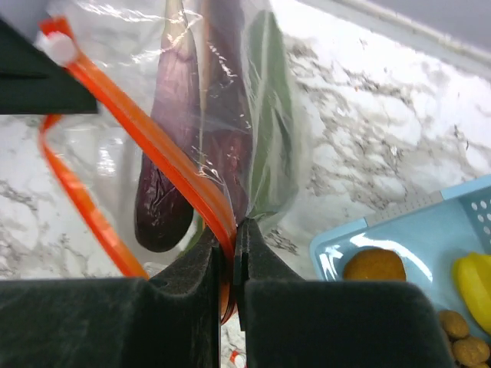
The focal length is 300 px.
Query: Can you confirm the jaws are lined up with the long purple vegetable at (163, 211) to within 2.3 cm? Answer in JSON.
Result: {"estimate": false}
